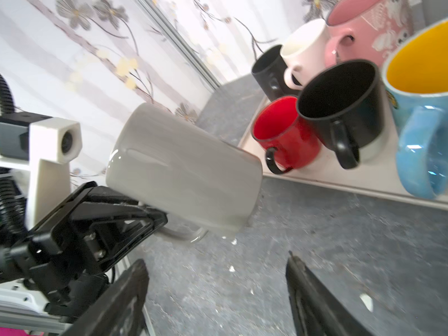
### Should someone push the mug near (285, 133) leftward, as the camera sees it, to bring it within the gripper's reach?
yes

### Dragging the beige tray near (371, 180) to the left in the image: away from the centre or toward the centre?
toward the centre

